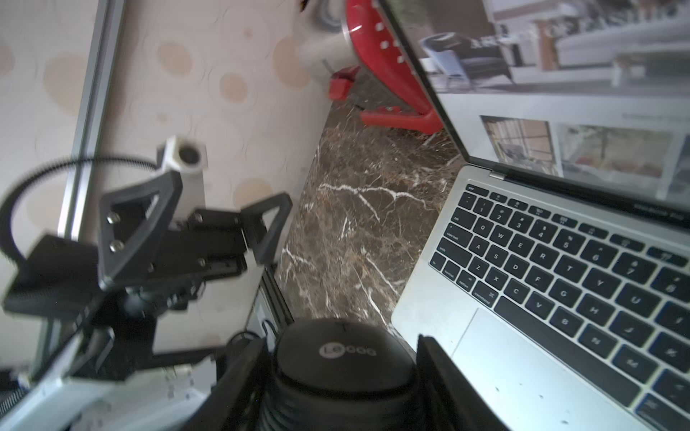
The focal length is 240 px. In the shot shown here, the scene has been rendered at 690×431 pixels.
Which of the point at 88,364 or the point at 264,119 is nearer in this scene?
the point at 88,364

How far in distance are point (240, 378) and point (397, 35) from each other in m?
0.218

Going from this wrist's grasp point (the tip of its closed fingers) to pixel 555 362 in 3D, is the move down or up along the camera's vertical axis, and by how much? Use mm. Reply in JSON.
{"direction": "down", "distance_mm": 61}

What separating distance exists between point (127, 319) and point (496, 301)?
378 millimetres

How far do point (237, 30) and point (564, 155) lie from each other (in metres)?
0.616

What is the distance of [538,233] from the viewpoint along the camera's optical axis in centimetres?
21.9

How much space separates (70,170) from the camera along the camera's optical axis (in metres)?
0.442

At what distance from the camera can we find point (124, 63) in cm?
45.1

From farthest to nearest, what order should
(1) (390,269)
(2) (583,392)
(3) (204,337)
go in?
(3) (204,337), (1) (390,269), (2) (583,392)

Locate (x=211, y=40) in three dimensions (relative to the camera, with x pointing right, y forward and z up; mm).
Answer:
(-276, 503, 339)

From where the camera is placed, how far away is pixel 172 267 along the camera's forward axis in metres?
0.197

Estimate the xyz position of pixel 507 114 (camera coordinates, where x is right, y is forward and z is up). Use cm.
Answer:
(12.2, 18.0, 7.0)

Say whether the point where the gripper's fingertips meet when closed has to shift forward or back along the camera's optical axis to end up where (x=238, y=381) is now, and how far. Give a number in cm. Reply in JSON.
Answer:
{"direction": "back", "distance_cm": 2.4}

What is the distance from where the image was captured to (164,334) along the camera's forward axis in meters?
0.668

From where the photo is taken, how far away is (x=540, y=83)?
142 mm

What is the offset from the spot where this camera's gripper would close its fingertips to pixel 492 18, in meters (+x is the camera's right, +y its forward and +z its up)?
(0.079, 0.034, 0.148)

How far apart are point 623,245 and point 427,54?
0.644 ft

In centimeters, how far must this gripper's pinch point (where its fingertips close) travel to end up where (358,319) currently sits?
31.1

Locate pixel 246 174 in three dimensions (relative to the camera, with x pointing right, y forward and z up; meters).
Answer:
(-0.252, 0.625, 0.097)

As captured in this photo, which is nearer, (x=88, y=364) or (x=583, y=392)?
(x=583, y=392)

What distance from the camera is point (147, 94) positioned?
480 millimetres

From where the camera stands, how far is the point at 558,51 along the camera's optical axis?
12.2 centimetres

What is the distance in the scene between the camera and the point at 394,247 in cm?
35.7

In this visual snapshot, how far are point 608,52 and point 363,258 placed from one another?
33.9cm

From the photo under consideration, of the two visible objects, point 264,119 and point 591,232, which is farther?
point 264,119

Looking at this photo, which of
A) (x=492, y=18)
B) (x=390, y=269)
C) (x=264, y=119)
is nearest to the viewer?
(x=492, y=18)

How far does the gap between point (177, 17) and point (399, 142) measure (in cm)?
48.6
